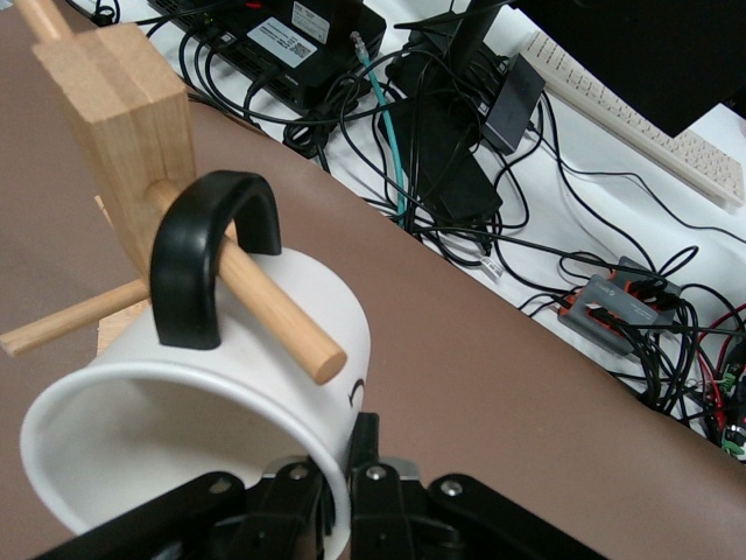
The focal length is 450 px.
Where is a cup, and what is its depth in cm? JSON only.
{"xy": [154, 417], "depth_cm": 16.6}
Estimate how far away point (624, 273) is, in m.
0.576
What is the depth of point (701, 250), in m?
0.696
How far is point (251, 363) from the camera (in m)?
0.116
